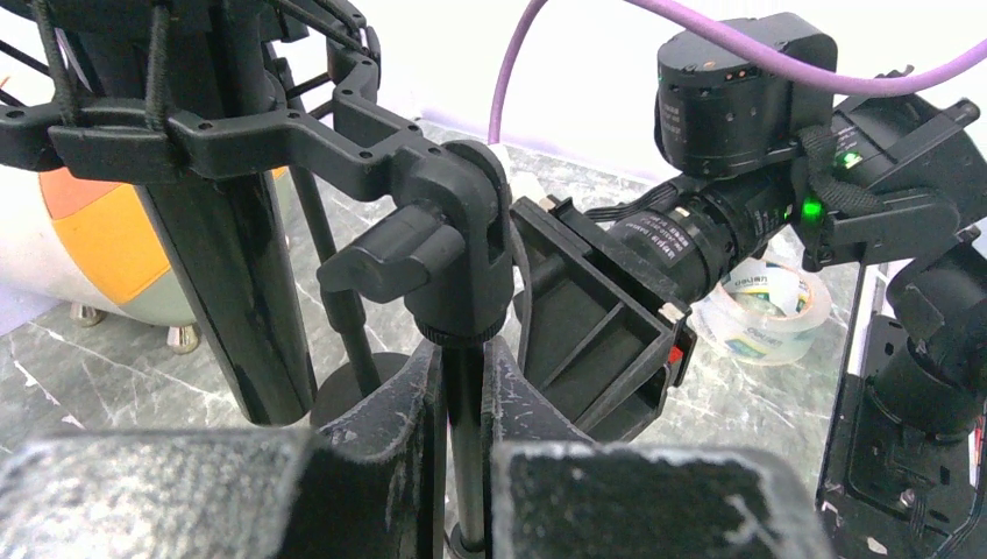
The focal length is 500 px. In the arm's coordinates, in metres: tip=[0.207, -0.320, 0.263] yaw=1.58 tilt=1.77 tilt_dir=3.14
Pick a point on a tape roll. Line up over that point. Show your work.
Tape roll: at (759, 319)
Going straight down, the gripper lands: below the image
Error right in the image ≈ 0.223 m
Error up in the image ≈ 0.203 m
Image right, in the arm's axes = (cos(yaw), sin(yaw)) = (cos(1.58), sin(1.58)) = (-0.009, 1.000)
Image up, in the arm's axes = (-sin(yaw), cos(yaw)) = (-1.000, -0.009)
Move = error right · image right + error up · image up = 0.223 · (-0.009, 1.000) + 0.203 · (-1.000, -0.009) = (-0.205, 0.221) m
Target = tip + move = (0.207, -0.320) + (-0.205, 0.221) = (0.002, -0.099) m
Length of the move = √((-0.205)² + 0.221²) = 0.301 m
Lined up before moving (within 0.02 m)? 0.301 ≥ 0.02, so no
